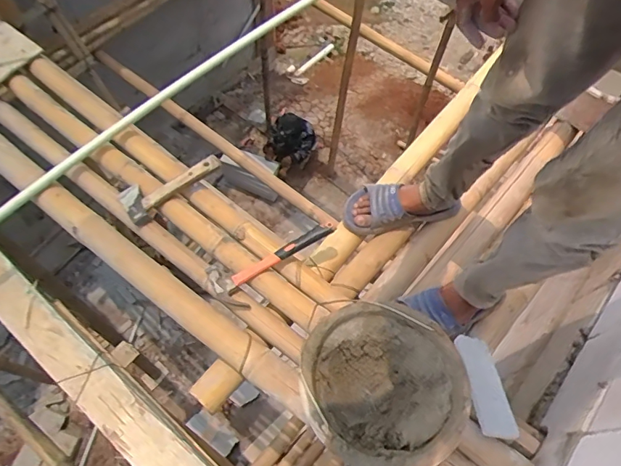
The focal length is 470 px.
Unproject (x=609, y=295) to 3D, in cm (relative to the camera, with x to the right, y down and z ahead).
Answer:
(76.3, 15.8, 119.1)

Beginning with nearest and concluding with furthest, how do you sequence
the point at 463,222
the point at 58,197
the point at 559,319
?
the point at 58,197, the point at 463,222, the point at 559,319

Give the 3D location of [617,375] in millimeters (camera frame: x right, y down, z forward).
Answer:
(555, 258, 844)

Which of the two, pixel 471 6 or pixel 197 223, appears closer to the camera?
pixel 471 6

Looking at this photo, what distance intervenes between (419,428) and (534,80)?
1.728ft

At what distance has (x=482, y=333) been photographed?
1.000 metres

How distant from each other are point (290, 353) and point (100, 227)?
1.598ft

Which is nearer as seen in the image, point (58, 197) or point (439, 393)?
point (439, 393)

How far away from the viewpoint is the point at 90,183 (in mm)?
1063

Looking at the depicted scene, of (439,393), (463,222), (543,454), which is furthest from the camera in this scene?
(463,222)

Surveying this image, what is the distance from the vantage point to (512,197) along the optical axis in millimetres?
1171

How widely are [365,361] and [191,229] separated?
18.46 inches

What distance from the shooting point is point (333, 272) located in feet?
3.540

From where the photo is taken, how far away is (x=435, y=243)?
1119mm

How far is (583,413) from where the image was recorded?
0.845 meters

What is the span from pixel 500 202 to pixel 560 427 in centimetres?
52.8

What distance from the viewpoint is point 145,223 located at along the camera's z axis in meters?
1.010

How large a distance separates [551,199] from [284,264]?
551 millimetres

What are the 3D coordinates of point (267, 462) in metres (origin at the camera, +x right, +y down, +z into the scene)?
(-0.209, 1.107, 2.255)

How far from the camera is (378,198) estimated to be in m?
1.083

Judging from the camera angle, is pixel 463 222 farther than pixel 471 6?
Yes

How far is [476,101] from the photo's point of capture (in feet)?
2.720

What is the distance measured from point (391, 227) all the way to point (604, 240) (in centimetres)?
54.4
